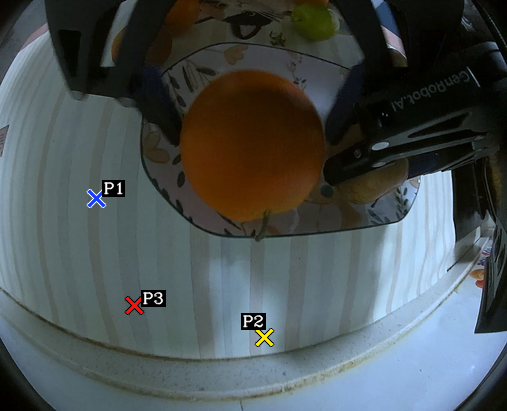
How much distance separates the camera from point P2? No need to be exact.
The depth is 14 centimeters.
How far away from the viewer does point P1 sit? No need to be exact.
Estimated at 12 centimeters.
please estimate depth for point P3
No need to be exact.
Somewhere near 12 centimeters.
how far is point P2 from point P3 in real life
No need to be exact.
About 12 centimeters, straight-line.
